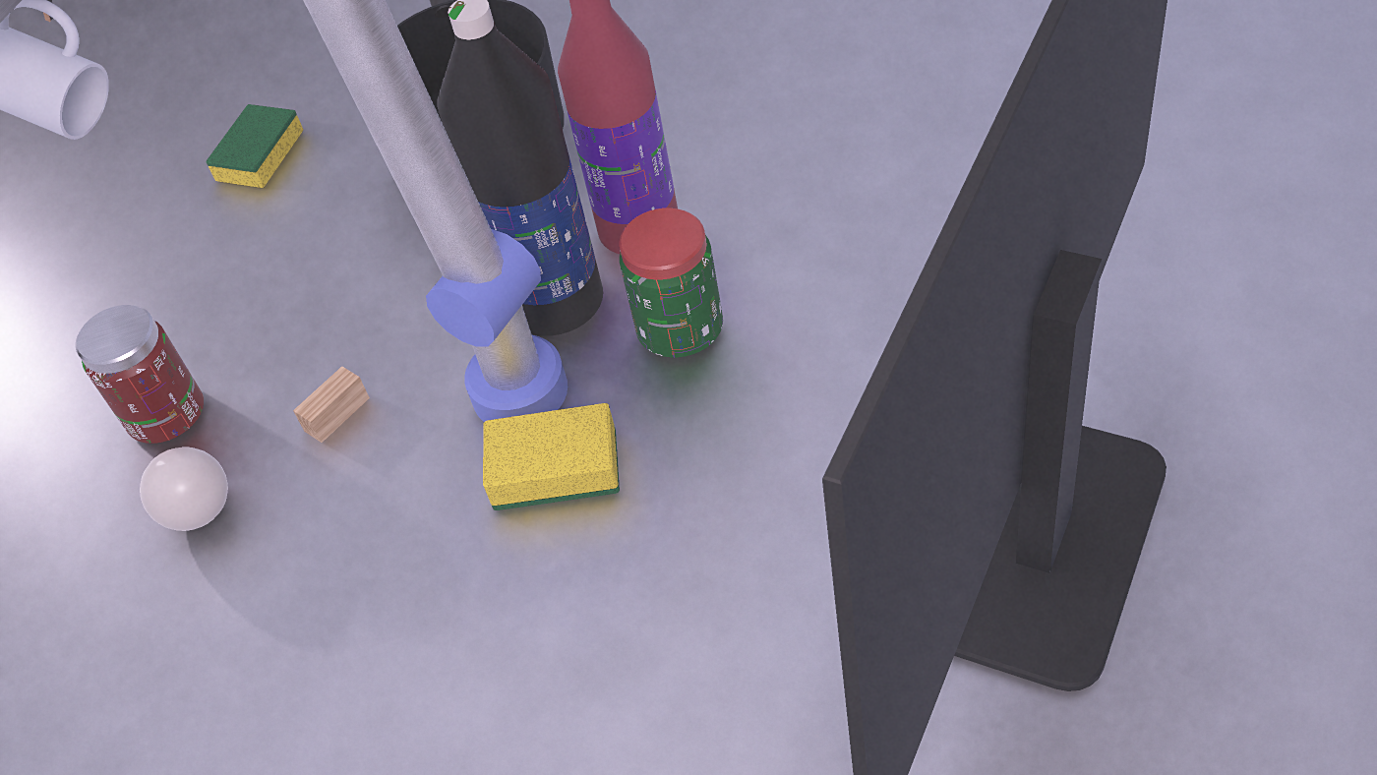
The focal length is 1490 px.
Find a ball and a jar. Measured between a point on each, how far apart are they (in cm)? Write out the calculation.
Ball: pixel (183, 489), depth ≈ 116.1 cm
Jar: pixel (671, 282), depth ≈ 118.3 cm
Offset in the image plane ≈ 41.2 cm
Depth offset = 118.3 - 116.1 = 2.2 cm
Total distance = sqrt(offset in the image plane^2 + depth offset^2) = sqrt(41.2^2 + 2.2^2) = 41.3 cm
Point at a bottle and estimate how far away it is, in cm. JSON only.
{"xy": [519, 164], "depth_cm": 114.1}
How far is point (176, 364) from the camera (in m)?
1.24
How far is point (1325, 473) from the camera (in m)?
1.10
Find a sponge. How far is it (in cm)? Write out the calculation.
Pixel: (255, 146)
Edges: (229, 182), (281, 108)
Apparent size = sqrt((281 - 229)^2 + (182 - 108)^2) = 90 px
Physical size ≈ 9.3 cm
Distance from the camera = focal length * physical size / apparent size = 1490 * 9.3 / 90 = 154.0 cm
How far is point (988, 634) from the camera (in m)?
1.04
